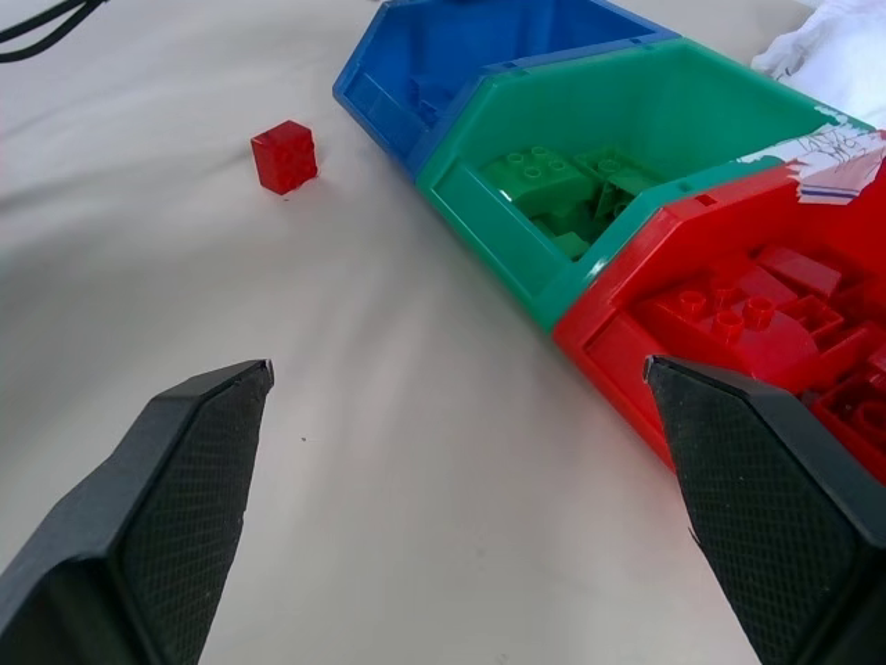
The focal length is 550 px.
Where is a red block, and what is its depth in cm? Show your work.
Pixel: (284, 148)
Endpoints: (279, 127), (292, 189)
Apparent span = √((292 − 279)² + (189 − 127)²) = 63 px
Real span ≈ 3.6 cm
Depth = focal length × real span / apparent span = 550 × 3.6 / 63 = 31.4 cm
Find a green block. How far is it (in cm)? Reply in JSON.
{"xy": [669, 110], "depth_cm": 32.2}
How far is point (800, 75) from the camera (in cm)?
42.9
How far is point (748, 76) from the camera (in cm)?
28.7
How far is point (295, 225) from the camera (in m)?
0.318
